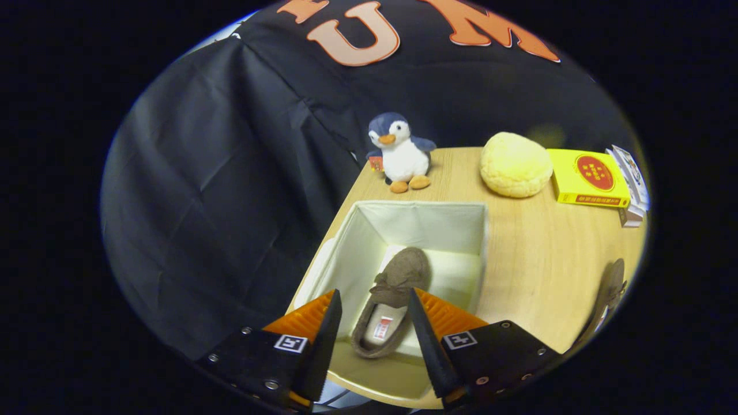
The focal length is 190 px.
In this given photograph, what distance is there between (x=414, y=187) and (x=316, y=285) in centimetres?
36.0

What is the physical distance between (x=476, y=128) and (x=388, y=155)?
334 mm

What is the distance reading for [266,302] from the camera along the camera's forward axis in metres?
0.635

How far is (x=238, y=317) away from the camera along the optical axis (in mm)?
509

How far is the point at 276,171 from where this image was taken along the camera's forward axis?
0.695 meters

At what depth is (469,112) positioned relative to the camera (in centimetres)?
45.1

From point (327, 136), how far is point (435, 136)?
0.477m

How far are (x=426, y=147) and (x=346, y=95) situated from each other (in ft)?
1.542

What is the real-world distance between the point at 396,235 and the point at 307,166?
634 mm

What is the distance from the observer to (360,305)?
1.014ft

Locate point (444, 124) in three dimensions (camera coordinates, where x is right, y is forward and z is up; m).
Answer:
(0.236, 0.544, 0.351)

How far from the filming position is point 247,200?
0.603 m

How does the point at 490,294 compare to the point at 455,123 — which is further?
the point at 455,123

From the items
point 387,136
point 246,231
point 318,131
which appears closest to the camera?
point 387,136

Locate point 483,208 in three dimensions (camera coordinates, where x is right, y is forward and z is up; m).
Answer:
(0.130, 0.200, 0.009)

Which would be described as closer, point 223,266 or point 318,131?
point 223,266

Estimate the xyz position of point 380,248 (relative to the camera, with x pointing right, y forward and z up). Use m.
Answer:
(0.011, 0.362, -0.075)

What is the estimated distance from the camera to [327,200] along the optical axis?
0.912 meters

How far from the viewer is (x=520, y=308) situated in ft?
0.697

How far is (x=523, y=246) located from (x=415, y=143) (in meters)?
0.356

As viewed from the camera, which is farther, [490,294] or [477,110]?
[477,110]

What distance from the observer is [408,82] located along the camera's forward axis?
1.471ft

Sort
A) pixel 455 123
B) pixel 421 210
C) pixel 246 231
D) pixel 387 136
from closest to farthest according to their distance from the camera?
pixel 421 210, pixel 387 136, pixel 455 123, pixel 246 231
